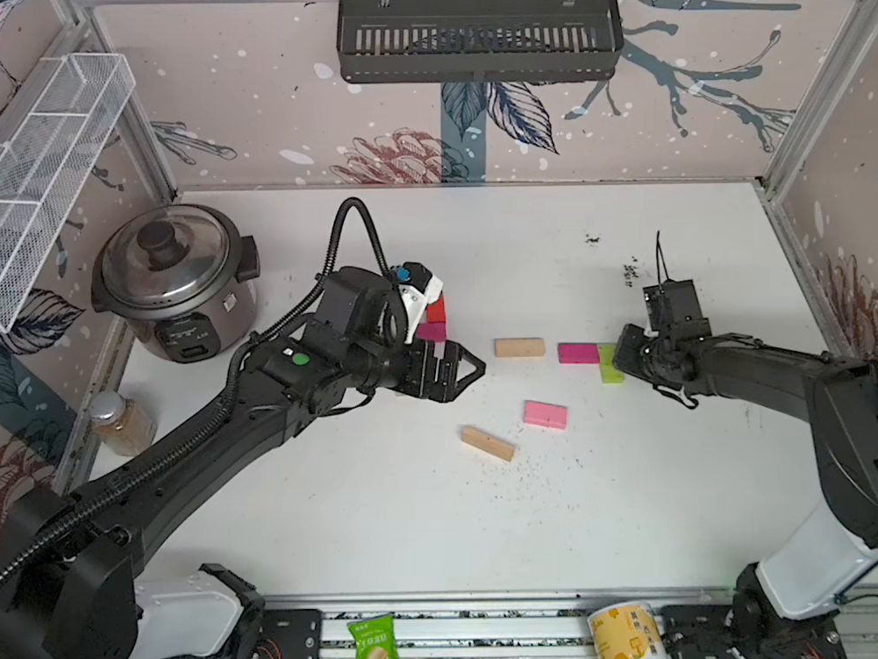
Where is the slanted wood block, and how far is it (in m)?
(474, 438), 0.906 m
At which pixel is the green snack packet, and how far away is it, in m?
(374, 638), 0.740 m
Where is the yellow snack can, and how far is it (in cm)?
(631, 647), 68.6 cm
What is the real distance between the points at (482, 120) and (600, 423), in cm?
57.1
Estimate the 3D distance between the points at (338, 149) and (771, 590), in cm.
94.8
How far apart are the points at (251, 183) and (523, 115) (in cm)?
55.0
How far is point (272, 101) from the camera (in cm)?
111.8
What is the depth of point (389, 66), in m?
0.93
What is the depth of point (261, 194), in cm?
126.1
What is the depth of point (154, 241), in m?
0.88
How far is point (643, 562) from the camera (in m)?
0.83
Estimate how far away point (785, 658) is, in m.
0.69
